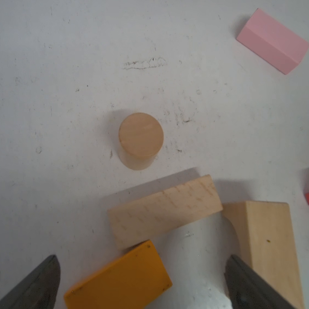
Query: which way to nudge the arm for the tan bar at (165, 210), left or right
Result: Right
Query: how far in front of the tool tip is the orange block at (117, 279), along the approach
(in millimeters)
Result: Approx. 5 millimeters
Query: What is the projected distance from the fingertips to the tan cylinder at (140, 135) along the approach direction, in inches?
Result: Approx. 2 inches
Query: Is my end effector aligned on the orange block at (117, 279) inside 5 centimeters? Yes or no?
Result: Yes
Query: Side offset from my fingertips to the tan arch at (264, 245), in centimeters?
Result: 7 centimeters right
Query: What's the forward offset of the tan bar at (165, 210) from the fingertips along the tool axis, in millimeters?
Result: Approx. 33 millimeters
